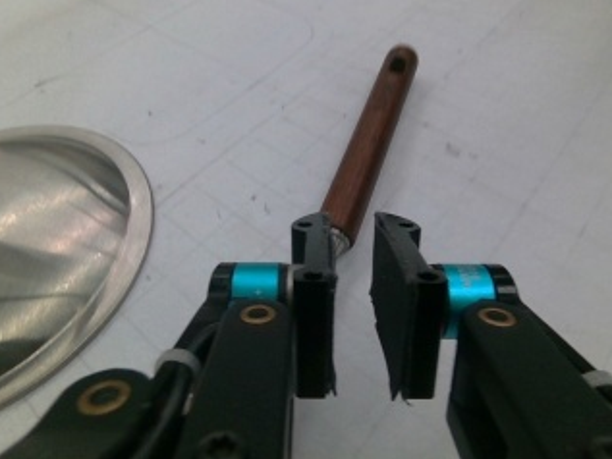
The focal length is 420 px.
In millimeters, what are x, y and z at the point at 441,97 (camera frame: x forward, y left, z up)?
(219, -71, 69)

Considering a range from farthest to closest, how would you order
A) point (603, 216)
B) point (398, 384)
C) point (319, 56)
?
point (319, 56), point (603, 216), point (398, 384)

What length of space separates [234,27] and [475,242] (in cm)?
20.5

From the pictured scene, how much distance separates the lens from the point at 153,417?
0.054 meters

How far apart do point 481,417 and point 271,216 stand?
0.411 ft

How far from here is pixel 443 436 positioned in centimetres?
12.6

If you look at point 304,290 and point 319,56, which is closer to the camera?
point 304,290

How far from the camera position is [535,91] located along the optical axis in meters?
0.217

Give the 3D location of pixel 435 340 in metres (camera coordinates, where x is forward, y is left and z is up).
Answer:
(0.077, -0.024, -0.020)

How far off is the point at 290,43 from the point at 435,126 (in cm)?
10.9

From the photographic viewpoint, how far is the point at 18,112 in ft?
0.752

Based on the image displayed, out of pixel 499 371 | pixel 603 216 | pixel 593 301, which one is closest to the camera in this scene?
pixel 499 371

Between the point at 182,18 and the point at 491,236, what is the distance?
24.1 cm

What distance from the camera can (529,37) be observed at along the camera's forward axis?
0.247m

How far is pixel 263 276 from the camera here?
0.260ft

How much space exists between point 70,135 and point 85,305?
0.330 ft

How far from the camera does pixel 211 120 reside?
217 millimetres

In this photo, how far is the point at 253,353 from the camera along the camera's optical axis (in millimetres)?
61

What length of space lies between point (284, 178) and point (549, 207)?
114 mm

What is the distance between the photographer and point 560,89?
0.714ft

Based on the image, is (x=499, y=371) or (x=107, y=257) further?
(x=107, y=257)

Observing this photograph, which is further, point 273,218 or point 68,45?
point 68,45

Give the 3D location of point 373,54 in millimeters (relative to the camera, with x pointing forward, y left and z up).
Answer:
(244, -40, 102)
